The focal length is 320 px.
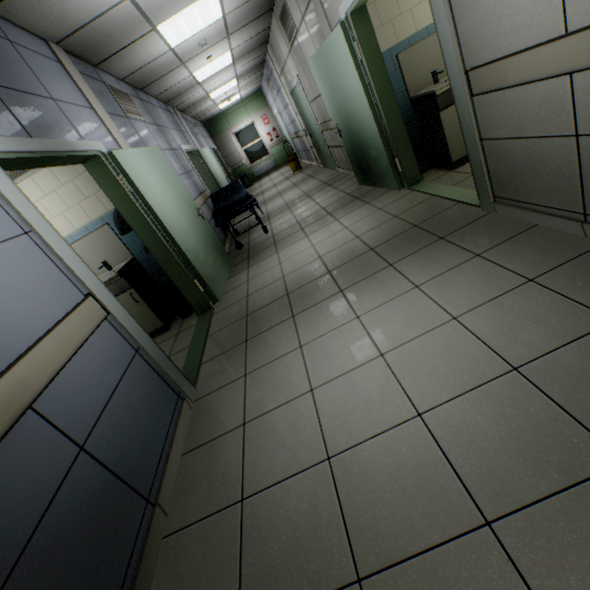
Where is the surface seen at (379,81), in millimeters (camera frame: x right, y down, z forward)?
(982, -2493, 3677)

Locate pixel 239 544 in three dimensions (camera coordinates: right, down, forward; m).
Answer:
(-0.25, 1.14, 1.49)

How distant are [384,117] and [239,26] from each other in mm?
4049

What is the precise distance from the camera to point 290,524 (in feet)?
4.77

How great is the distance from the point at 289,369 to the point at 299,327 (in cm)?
50

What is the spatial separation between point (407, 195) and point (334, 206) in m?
1.48

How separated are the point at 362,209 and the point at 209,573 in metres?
4.14

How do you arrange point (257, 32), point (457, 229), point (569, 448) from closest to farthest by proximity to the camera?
point (569, 448) → point (457, 229) → point (257, 32)

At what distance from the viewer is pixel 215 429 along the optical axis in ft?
7.27

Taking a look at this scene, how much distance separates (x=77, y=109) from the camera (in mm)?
3285

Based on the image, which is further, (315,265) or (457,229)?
(315,265)

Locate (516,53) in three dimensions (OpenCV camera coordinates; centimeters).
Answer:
(125, -136, 177)

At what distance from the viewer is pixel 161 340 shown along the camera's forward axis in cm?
411

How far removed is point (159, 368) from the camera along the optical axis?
95.5 inches

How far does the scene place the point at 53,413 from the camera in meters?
1.52

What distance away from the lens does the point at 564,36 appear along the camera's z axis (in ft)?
4.91

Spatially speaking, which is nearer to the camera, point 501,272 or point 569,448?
point 569,448

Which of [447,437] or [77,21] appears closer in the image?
[447,437]

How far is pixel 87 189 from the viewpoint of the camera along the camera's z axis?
3.94 m

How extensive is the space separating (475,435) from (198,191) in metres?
6.59

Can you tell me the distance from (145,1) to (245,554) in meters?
5.23

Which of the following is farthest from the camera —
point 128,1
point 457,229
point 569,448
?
point 128,1

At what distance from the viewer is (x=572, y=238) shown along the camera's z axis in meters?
2.05
